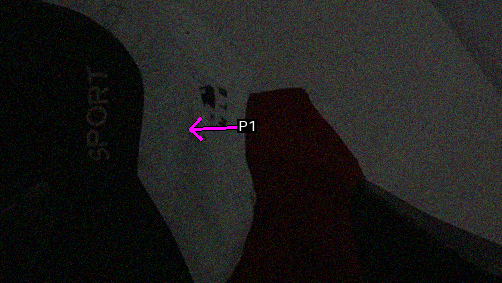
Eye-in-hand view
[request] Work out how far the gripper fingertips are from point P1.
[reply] 12.7 cm.
